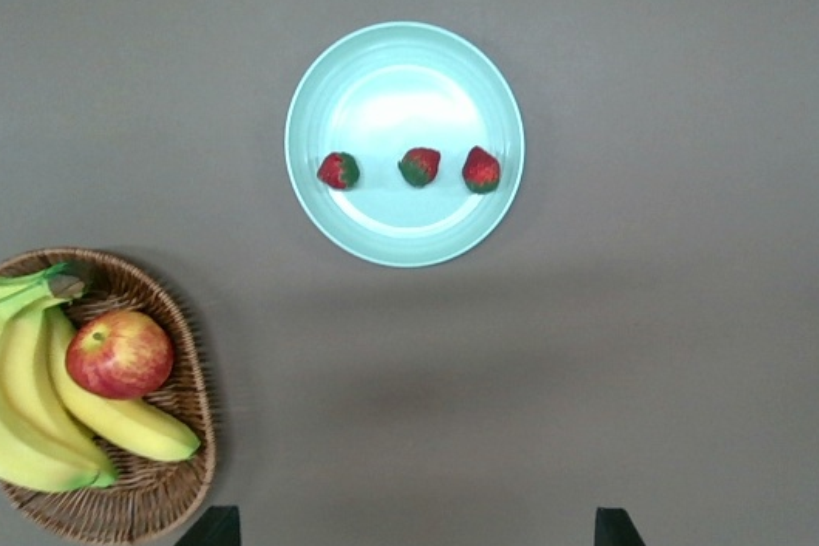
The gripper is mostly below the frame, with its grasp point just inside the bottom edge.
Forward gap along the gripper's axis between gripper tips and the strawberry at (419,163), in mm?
341 millimeters
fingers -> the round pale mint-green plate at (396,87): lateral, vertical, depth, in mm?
Left by 42 millimeters, up by 206 millimeters, forward by 360 millimeters
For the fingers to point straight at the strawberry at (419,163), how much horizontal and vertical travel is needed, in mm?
Left by 22 millimeters, up by 140 millimeters
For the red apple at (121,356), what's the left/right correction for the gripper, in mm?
Left by 262 millimeters
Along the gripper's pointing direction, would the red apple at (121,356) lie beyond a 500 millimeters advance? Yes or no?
No
